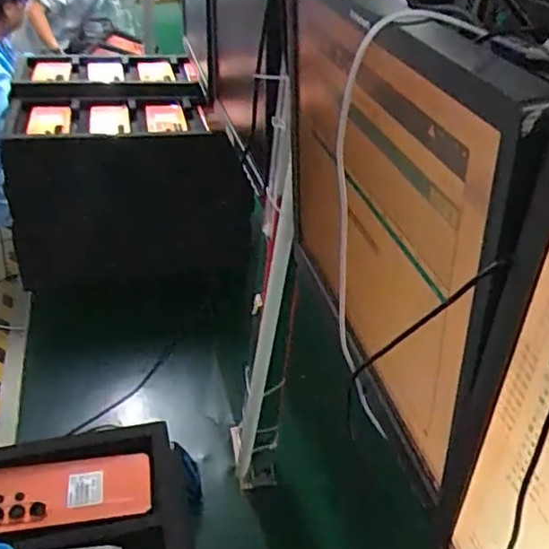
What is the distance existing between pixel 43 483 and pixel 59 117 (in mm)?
786

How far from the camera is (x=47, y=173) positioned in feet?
3.928

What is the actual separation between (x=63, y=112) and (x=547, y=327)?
3.745 ft

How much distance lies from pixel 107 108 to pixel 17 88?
18.3cm

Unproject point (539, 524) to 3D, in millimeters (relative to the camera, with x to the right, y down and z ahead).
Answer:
(129, 121, 308)

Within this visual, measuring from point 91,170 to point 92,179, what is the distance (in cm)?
1.7

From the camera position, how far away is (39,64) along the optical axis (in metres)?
1.371

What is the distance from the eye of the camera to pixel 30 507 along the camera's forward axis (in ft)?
2.125

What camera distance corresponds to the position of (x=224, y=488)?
974 mm

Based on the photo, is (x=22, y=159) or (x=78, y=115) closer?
(x=22, y=159)

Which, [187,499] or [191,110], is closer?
[187,499]

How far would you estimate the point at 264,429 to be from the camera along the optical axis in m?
0.970

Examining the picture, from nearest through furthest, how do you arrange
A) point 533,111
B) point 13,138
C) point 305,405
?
point 533,111
point 305,405
point 13,138

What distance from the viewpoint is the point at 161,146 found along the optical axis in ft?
3.862

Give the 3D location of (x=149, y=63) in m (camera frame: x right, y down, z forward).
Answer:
(-0.304, -0.513, 1.517)

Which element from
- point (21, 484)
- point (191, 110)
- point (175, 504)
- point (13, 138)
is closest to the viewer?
point (21, 484)

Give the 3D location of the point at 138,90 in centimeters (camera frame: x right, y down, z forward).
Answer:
(-29.2, -39.6, 134.2)

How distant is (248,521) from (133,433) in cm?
33.1

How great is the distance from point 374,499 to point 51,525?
49.3 cm

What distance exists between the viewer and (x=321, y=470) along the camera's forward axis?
964 mm

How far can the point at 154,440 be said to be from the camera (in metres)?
0.722

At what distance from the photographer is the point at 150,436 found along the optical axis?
721mm

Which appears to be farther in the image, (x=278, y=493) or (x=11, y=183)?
(x=11, y=183)
